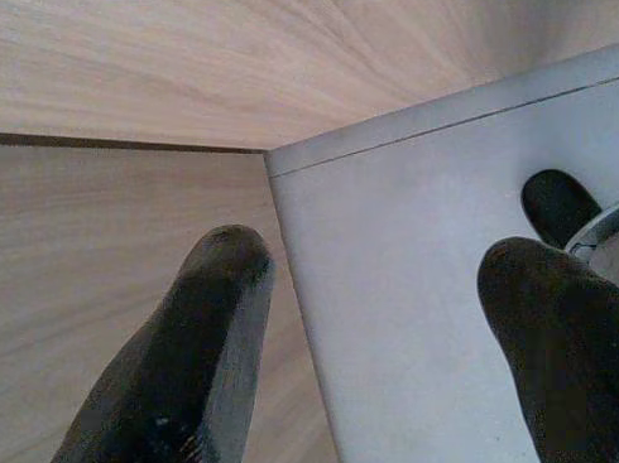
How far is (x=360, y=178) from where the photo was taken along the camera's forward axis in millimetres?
689

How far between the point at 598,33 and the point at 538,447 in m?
0.505

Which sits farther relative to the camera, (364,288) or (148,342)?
(364,288)

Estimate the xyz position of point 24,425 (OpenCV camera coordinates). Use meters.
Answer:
(-0.184, 0.126, 0.347)

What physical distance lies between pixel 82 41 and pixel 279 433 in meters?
0.510

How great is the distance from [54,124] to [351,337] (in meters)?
0.489

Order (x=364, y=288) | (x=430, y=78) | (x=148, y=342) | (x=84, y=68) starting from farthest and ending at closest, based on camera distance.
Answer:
(x=364, y=288) > (x=430, y=78) > (x=84, y=68) > (x=148, y=342)

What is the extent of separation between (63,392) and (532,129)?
541mm

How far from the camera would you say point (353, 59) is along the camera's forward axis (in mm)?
373

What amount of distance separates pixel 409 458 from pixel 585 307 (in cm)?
72.7

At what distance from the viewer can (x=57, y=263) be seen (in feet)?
1.282

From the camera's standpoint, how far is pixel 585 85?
0.561 meters

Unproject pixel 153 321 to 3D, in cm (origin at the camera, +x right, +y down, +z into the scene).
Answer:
(-2.1, 1.2, 7.2)

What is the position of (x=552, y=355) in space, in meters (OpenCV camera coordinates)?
(0.035, 0.018, 0.072)

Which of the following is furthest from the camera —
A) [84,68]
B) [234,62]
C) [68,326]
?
[68,326]

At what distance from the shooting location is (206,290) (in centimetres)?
7.4

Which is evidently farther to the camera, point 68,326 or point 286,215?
point 286,215

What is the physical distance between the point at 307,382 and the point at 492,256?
65.0 cm

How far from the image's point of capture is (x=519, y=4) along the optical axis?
33.5 cm

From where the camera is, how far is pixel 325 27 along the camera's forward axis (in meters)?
0.297

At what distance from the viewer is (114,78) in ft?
0.997

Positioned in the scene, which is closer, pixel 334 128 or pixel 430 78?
pixel 430 78

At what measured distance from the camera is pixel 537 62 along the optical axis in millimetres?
537
